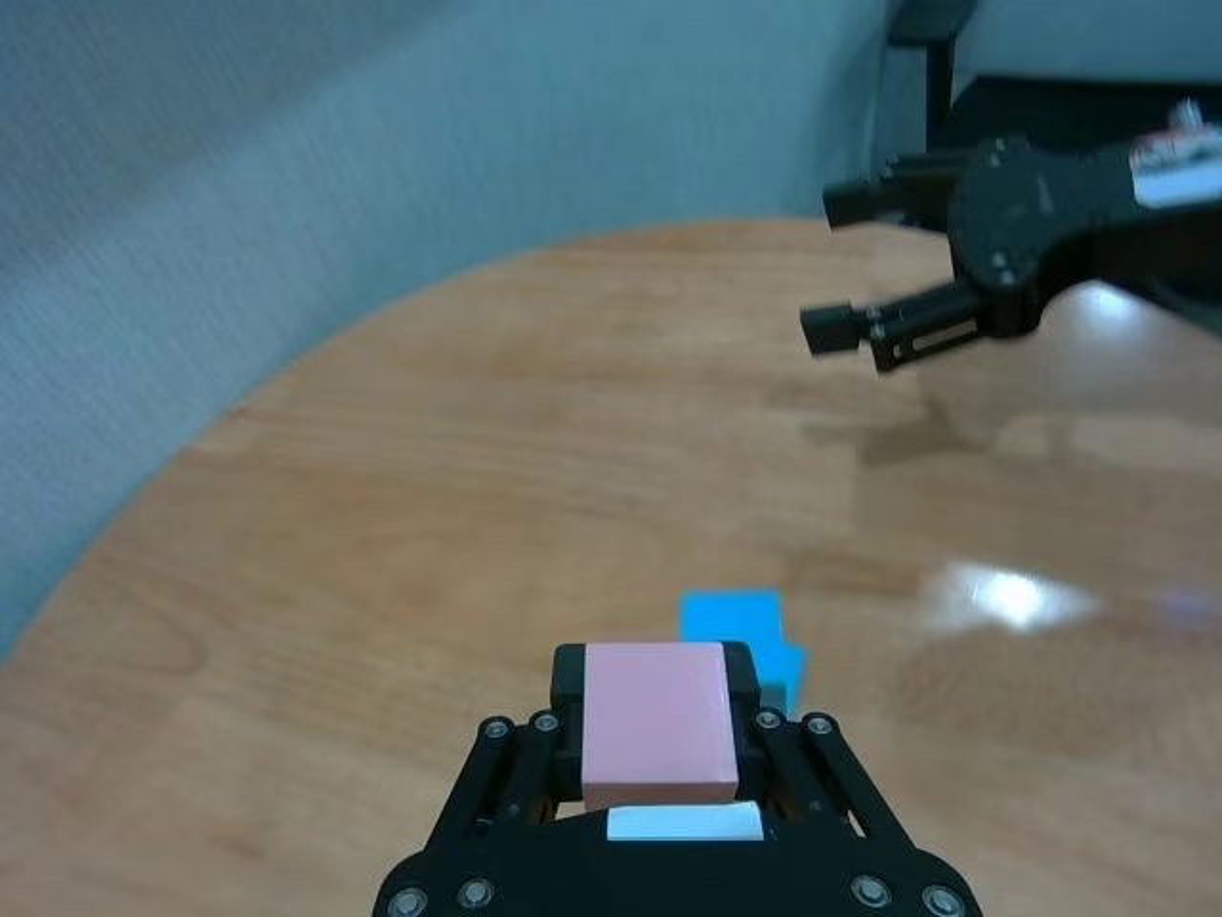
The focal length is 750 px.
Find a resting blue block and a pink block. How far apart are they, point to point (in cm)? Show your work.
Resting blue block: at (745, 616), depth ≈ 22.4 cm
Pink block: at (655, 725), depth ≈ 14.1 cm
Offset in the image plane ≈ 3.3 cm
Depth offset = 22.4 − 14.1 = 8.3 cm
Straight-line distance = √(offset in the image plane² + depth offset²) = √(3.3² + 8.3²) = 8.9 cm
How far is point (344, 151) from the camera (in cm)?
45.1
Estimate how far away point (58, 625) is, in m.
0.355
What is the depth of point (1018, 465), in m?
0.310
